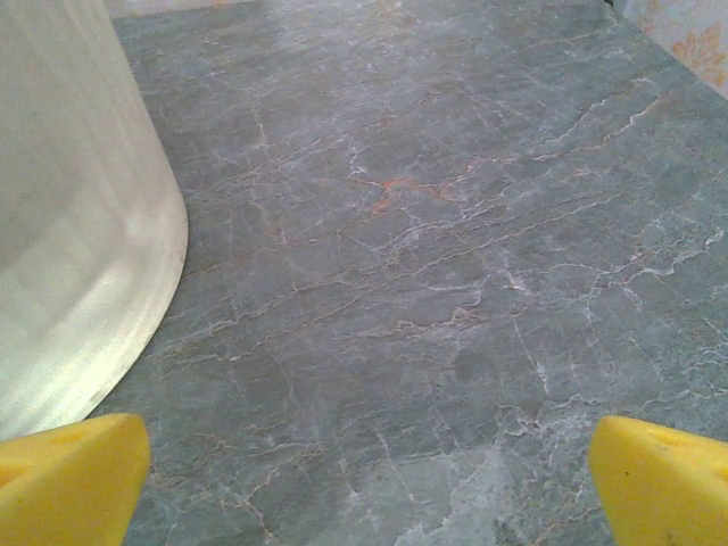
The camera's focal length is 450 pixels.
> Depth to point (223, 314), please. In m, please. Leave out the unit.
0.183
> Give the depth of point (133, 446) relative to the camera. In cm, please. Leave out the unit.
8.8
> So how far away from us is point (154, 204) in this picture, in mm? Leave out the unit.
173
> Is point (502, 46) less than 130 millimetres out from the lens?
No.
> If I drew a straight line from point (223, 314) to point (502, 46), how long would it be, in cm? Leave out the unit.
26.6
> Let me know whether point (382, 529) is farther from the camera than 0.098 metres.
Yes.
